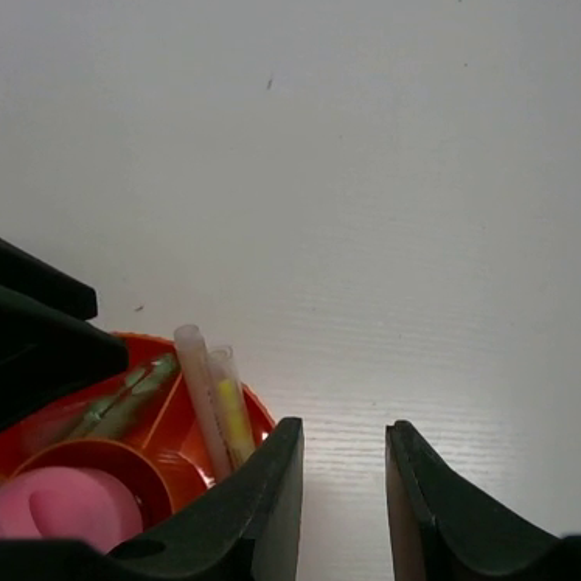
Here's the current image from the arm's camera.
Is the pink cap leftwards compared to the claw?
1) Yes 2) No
1

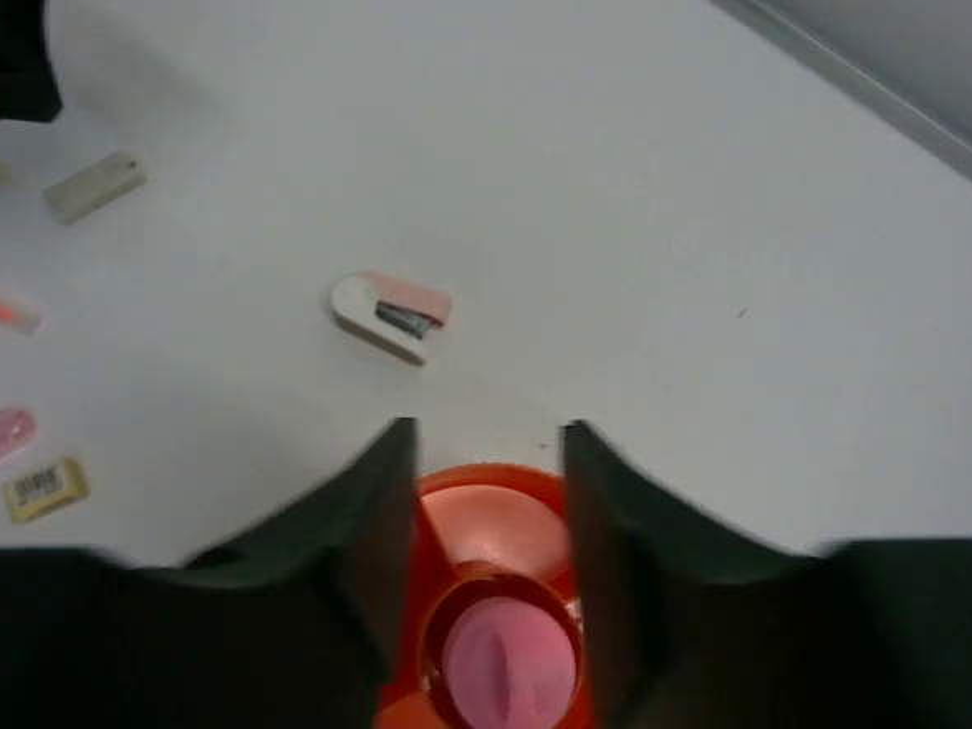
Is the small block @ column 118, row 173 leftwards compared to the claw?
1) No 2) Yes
2

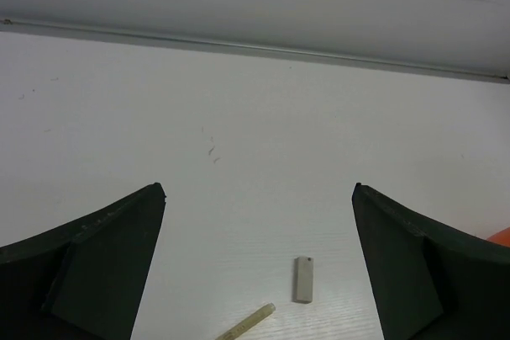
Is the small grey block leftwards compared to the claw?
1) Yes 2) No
2

